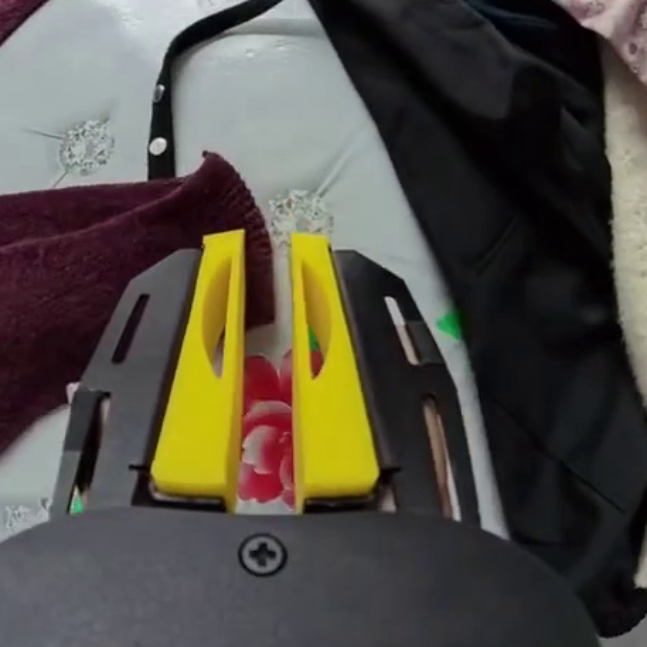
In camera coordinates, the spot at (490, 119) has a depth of 13.7 cm.
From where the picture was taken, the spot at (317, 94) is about 16.5 cm away.
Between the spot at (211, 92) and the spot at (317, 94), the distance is 5.2 cm.
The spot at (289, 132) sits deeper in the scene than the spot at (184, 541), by 11.5 cm.
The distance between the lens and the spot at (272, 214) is 16.7 cm.
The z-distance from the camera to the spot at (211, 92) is 16.3 cm.
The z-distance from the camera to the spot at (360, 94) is 16.4 cm.
